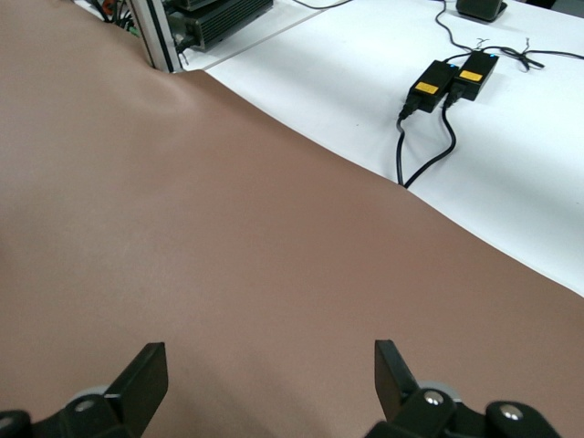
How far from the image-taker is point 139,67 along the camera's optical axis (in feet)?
1.98

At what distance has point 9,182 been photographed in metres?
0.47

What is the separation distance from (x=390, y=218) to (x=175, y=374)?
0.909 ft

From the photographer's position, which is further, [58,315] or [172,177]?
[172,177]

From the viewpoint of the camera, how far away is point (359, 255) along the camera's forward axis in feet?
1.26

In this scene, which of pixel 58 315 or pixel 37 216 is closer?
pixel 58 315

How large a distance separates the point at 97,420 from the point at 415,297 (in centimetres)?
31.2

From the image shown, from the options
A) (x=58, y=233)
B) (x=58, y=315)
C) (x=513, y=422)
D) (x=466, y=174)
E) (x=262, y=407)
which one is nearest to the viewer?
(x=513, y=422)

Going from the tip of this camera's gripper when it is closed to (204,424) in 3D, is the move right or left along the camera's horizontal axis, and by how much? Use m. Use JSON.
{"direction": "left", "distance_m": 0.063}

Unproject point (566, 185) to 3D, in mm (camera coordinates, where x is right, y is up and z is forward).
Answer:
(347, 44, 445)

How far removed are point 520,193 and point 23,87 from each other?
78.7 centimetres

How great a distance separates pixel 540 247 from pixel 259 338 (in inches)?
12.87

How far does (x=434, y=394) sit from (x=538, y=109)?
0.59 m

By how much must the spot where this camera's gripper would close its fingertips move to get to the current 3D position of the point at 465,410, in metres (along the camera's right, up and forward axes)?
(0.063, 0.002, -0.058)

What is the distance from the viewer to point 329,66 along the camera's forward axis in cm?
62.2

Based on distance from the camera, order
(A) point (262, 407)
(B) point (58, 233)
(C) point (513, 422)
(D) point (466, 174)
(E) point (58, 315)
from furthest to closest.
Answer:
1. (D) point (466, 174)
2. (B) point (58, 233)
3. (E) point (58, 315)
4. (A) point (262, 407)
5. (C) point (513, 422)

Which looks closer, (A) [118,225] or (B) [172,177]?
(A) [118,225]

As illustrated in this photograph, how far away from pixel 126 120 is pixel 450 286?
19.76 inches

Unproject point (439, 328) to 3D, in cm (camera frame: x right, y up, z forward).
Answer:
(13.8, -10.2, 33.4)

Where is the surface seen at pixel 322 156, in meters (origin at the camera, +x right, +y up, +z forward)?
(0.039, 0.087, 0.478)

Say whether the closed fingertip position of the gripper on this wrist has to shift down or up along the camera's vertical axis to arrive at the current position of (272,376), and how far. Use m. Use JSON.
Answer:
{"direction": "down", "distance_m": 0.079}

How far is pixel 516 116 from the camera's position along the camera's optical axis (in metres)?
0.53

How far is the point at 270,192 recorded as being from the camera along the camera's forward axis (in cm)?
44.2

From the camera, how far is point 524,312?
1.117 ft

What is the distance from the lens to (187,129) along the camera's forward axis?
0.52 meters

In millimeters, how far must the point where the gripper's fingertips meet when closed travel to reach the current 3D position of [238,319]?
191

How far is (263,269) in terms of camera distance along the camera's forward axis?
1.239ft
